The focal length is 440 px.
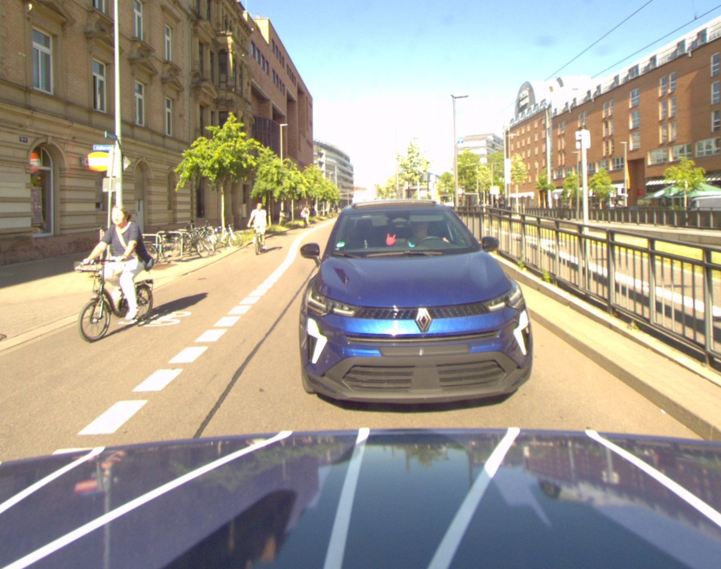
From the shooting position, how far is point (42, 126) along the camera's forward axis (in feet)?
44.0

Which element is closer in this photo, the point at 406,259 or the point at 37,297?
the point at 406,259

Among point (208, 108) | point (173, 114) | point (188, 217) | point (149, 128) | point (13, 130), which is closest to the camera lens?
point (13, 130)

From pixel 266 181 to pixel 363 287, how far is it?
28091mm

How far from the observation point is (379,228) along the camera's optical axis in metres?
4.51

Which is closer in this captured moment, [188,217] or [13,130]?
[13,130]

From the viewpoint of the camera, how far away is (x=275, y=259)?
15046 mm

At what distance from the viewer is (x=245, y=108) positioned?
30310 millimetres

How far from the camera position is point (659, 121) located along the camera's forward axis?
162 feet

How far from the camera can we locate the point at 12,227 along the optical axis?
1283 centimetres

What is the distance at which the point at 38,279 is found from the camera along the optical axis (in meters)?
11.2

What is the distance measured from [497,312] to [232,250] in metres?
16.8

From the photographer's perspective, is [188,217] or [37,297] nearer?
[37,297]

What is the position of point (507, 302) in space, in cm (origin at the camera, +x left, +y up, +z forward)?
(-111, -12, 339)

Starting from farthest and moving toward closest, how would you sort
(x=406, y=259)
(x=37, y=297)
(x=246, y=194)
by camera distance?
(x=246, y=194) → (x=37, y=297) → (x=406, y=259)

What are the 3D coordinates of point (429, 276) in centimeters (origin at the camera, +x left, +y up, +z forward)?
(-59, 9, 385)

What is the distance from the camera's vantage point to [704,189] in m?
37.9

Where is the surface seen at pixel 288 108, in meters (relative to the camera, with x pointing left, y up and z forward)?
(9.06, 21.92, 52.46)

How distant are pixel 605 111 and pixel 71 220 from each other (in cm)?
6817

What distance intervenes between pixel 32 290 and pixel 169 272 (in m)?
3.09

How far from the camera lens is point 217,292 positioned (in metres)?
9.39

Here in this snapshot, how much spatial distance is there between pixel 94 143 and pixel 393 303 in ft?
56.6

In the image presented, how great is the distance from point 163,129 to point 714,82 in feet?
166
